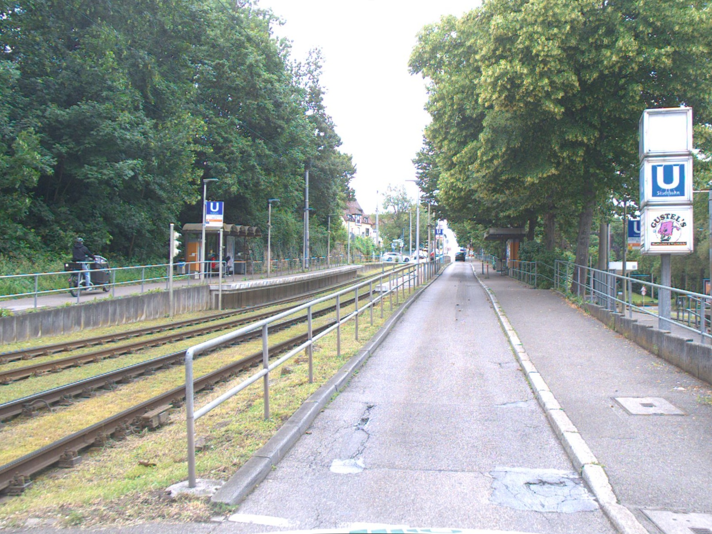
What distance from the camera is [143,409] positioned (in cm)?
863

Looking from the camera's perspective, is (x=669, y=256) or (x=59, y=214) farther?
(x=59, y=214)

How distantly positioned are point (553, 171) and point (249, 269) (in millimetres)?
28489

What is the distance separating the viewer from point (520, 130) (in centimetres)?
1972

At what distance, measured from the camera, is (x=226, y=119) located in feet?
150

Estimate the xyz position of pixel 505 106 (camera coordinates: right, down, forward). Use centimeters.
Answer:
(373, -382, 1787)

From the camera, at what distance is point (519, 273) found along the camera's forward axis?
41038 mm

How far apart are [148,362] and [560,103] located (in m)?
12.7

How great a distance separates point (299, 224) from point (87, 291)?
37.1 m

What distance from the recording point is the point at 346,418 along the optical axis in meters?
6.60

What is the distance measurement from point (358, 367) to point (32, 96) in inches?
978

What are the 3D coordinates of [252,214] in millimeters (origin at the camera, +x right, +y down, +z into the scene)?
(-6811, -3302, 47440)

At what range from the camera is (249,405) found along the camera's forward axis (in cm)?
843

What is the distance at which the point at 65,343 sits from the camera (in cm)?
1757

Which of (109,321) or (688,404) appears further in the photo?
(109,321)

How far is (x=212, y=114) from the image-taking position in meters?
40.7

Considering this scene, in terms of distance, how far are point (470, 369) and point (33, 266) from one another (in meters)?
21.5

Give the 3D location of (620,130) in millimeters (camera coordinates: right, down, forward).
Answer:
(6997, -3437, 18827)

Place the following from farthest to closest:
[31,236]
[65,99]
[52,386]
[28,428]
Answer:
[65,99], [31,236], [52,386], [28,428]

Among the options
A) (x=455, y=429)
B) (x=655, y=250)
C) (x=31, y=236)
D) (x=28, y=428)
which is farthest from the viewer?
(x=31, y=236)

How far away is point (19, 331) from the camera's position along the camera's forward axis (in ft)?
56.0

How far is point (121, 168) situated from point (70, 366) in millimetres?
16634

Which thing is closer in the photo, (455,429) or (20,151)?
(455,429)
